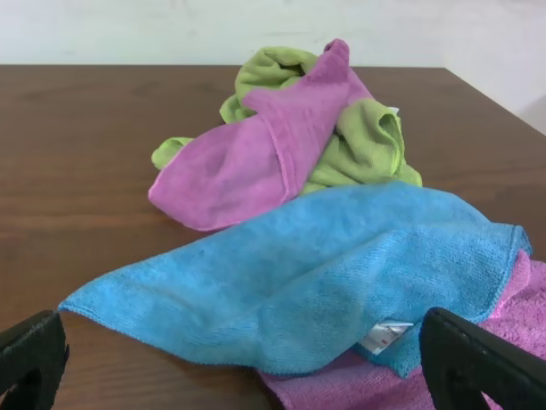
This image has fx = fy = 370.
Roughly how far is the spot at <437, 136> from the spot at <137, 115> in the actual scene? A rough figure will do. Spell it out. Thirty-nine centimetres.
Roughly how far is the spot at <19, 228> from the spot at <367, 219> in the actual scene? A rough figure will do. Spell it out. Twenty-nine centimetres.
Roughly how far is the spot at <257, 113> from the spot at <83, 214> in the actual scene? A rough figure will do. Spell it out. Nineteen centimetres.
